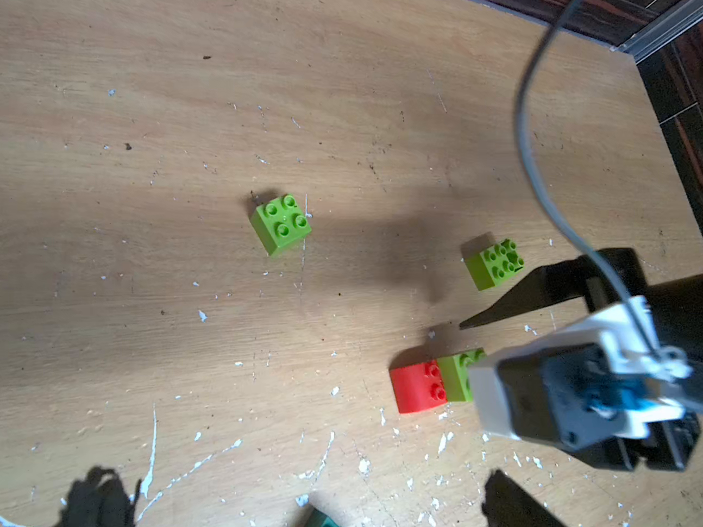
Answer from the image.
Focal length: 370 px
### If the red plastic brick at (419, 390) tows the lime green lego brick at (278, 221) behind it, which way is the pair heading in the image, left or right? Format: JSON
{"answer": "right"}

### Would sliding the red plastic brick at (419, 390) a little rightward in the image bring it nearer to the lime green lego brick at (278, 221)? Format: JSON
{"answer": "no"}

### Looking from the bottom of the picture upward, is the lime green lego brick at (278, 221) seen later than the red plastic brick at (419, 390)? Format: JSON
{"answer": "yes"}

